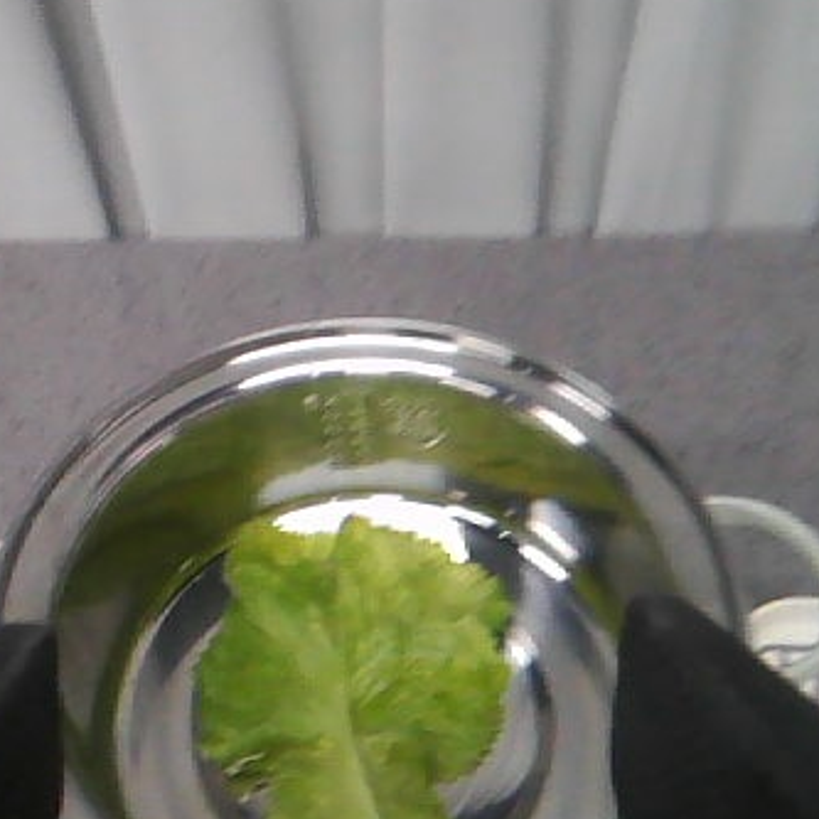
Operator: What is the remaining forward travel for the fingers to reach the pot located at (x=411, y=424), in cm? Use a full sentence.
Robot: The approach depth from the fingertips to the pot located at (x=411, y=424) is about 32.7 cm.
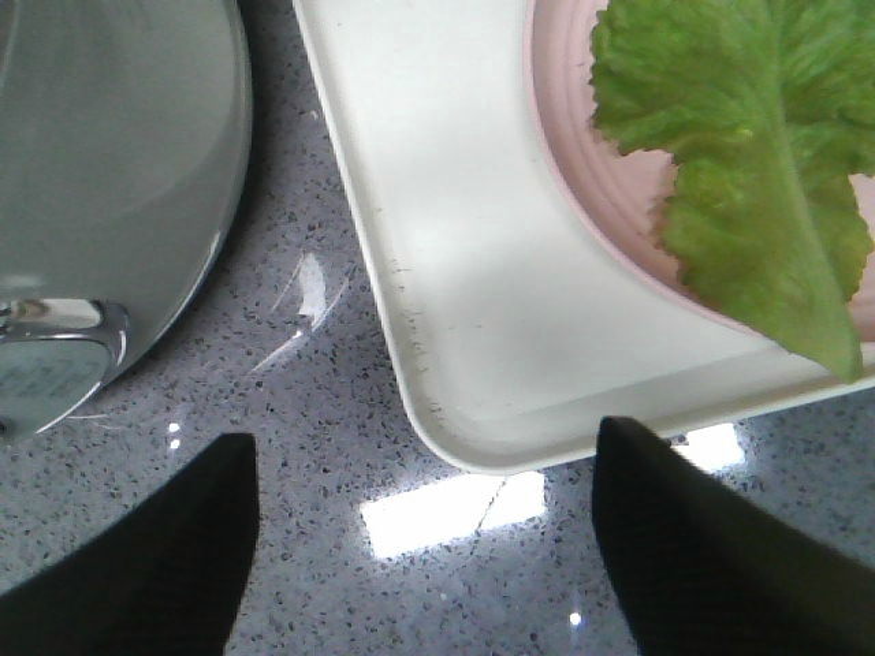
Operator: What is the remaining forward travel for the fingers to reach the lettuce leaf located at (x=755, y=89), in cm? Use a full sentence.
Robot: The approach depth from the fingertips to the lettuce leaf located at (x=755, y=89) is about 12.5 cm.
